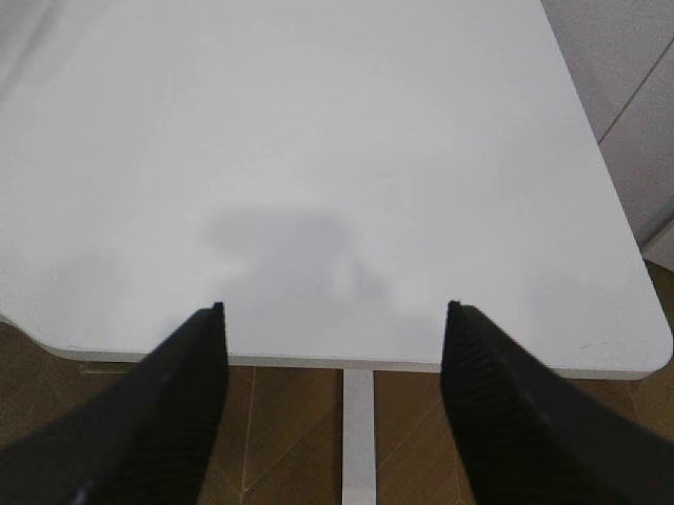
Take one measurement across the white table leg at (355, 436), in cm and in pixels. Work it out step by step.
Physical size ≈ 6.9 cm
Opposite edges: (342, 436), (375, 436)
Size in the image = 375 - 342 = 33 px
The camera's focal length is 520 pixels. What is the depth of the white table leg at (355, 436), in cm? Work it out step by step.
Distance = focal length × physical size / size in the image = 520 × 6.9 / 33 = 108.7 cm
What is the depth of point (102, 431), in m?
0.07
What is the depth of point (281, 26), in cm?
49.8
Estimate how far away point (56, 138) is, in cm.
39.3
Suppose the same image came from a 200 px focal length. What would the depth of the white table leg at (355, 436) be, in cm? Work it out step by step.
Distance = focal length × physical size / size in the image = 200 × 6.9 / 33 = 41.8 cm
